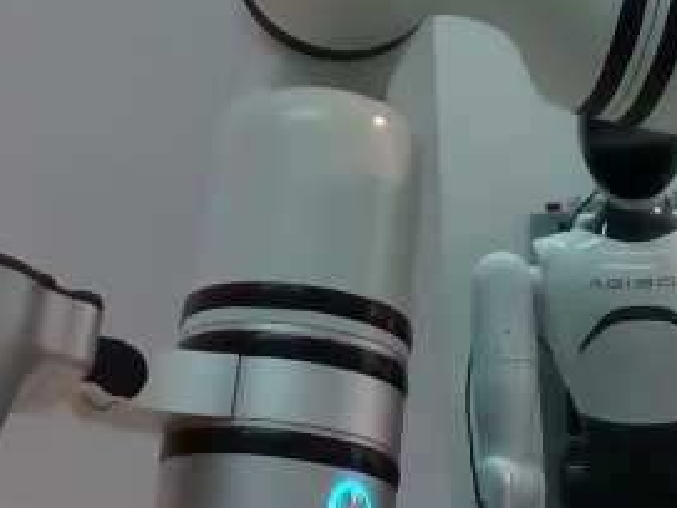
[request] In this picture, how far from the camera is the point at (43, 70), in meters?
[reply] Close to 0.807 meters.
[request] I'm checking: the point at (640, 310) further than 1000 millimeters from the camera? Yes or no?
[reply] Yes
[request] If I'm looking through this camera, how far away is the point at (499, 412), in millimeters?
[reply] The depth is 2364 millimeters.
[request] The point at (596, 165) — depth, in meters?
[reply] Looks like 2.218 meters.
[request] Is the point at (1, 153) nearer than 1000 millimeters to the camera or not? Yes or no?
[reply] Yes
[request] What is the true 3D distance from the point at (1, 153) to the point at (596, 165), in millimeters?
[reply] About 1520 millimeters, straight-line.
